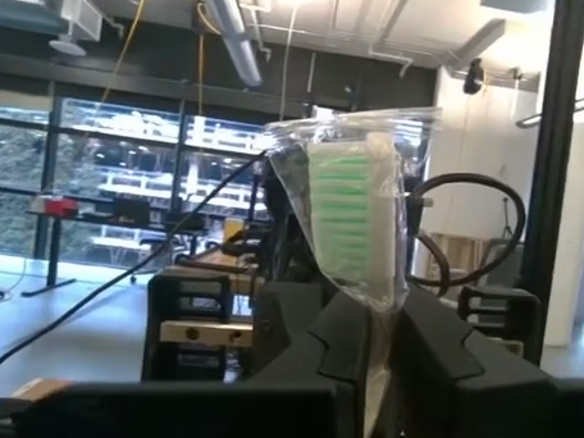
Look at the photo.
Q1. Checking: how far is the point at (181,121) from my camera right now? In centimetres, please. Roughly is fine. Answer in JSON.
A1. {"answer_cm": 452}

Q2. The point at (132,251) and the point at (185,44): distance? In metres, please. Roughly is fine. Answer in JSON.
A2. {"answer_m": 2.24}

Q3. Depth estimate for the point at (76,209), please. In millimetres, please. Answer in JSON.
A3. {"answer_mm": 4167}

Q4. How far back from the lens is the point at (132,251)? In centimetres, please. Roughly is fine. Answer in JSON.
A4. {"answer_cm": 439}

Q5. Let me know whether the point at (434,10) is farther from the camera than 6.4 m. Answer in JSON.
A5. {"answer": false}

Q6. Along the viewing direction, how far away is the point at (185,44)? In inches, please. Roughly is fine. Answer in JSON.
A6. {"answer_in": 179}

